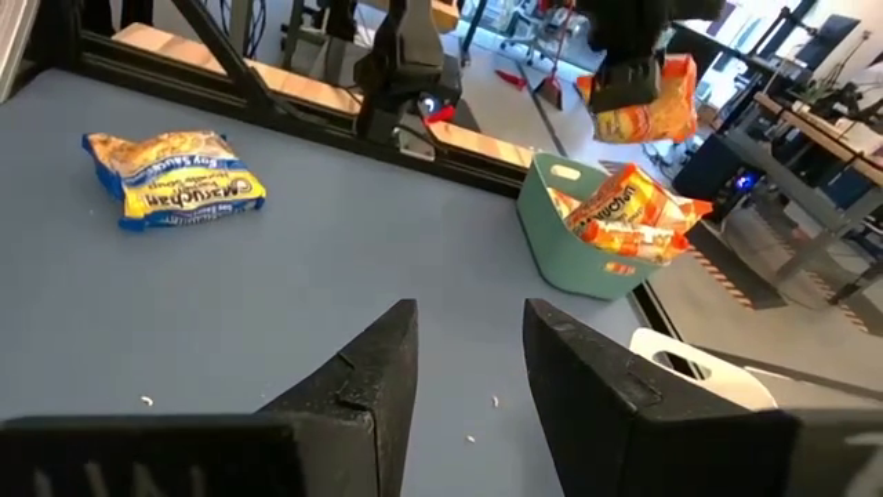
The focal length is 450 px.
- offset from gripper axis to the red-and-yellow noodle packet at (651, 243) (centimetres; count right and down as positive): [+21.1, +10.5]
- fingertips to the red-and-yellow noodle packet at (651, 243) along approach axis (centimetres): 34.4
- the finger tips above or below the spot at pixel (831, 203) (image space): below
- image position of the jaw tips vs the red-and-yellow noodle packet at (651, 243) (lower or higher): lower
